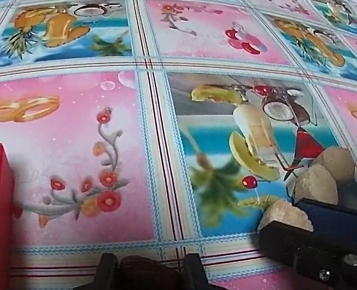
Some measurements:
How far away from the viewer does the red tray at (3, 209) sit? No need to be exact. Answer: The red tray at (3, 209) sits about 11 centimeters away.
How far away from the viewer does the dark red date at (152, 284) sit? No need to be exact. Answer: The dark red date at (152, 284) sits about 11 centimeters away.
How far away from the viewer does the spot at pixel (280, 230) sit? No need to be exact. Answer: The spot at pixel (280, 230) sits about 12 centimeters away.
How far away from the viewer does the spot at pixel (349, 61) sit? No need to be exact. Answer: The spot at pixel (349, 61) sits about 31 centimeters away.
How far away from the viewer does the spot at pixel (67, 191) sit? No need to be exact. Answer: The spot at pixel (67, 191) sits about 14 centimeters away.
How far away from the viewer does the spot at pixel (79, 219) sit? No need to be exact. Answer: The spot at pixel (79, 219) sits about 13 centimeters away.
